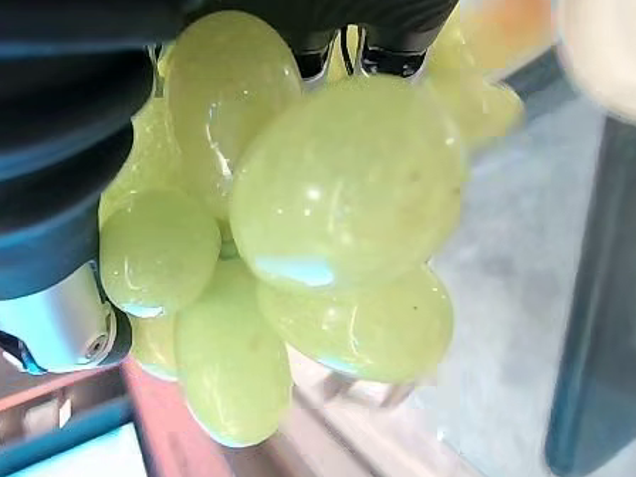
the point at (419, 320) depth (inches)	3.7
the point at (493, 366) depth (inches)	24.7
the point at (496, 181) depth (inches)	22.1
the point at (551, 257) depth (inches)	20.8
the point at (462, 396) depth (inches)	27.1
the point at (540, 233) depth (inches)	20.9
